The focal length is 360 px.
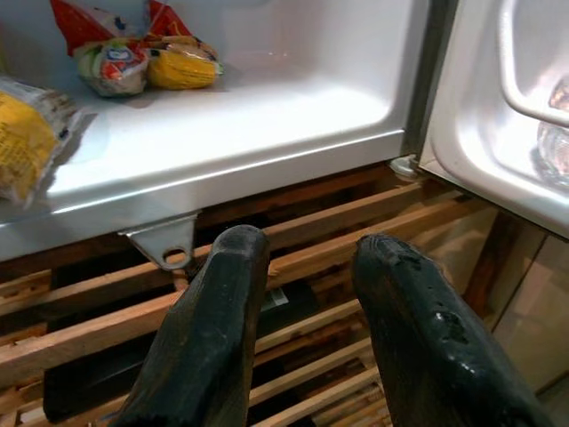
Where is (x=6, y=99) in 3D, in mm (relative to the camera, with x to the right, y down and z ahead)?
(-145, -59, 187)

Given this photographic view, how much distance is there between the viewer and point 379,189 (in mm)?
282

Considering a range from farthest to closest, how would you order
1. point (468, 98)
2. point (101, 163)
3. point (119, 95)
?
point (119, 95) → point (101, 163) → point (468, 98)

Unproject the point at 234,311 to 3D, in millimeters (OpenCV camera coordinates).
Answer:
(-9, 17, 62)

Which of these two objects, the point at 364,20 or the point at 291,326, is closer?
the point at 364,20

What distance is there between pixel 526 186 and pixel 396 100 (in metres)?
0.14

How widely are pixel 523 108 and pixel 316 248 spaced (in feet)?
0.40

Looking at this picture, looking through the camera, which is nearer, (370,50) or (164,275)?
(164,275)

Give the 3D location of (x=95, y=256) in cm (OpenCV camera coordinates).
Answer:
(-11.4, 2.7, 21.7)

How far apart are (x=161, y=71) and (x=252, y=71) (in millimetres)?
93

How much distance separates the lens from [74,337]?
16.6 centimetres

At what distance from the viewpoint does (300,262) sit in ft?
0.67

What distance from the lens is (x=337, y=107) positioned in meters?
0.27

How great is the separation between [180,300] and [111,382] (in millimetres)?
290

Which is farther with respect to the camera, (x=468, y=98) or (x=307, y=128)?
(x=307, y=128)

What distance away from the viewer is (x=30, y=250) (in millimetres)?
193

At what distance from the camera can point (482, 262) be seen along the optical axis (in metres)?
0.37

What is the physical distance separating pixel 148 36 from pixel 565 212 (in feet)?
1.02

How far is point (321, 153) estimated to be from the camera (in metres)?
0.24

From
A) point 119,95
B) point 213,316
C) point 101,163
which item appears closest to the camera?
point 213,316

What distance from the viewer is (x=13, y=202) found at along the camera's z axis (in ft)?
0.58

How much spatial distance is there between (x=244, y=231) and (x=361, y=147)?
7.13 inches

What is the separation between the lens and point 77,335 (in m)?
0.17
